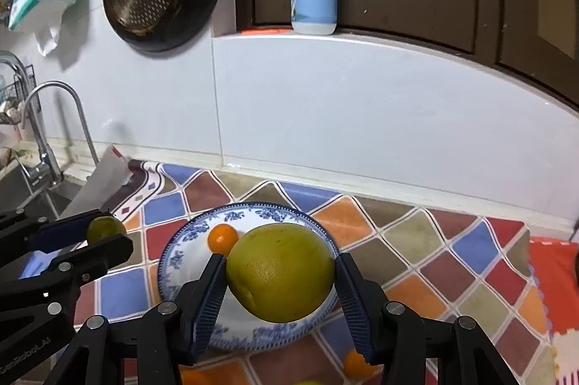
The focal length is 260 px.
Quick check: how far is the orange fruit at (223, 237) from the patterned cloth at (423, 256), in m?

It's about 0.264 metres.

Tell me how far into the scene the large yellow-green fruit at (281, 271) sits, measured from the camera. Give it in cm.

About 10.1 centimetres from the camera.

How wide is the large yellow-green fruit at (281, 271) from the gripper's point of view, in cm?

4.9 centimetres wide.

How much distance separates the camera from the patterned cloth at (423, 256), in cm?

The depth is 30.5 centimetres.

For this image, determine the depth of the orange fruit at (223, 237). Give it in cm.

Close to 29.4 centimetres.

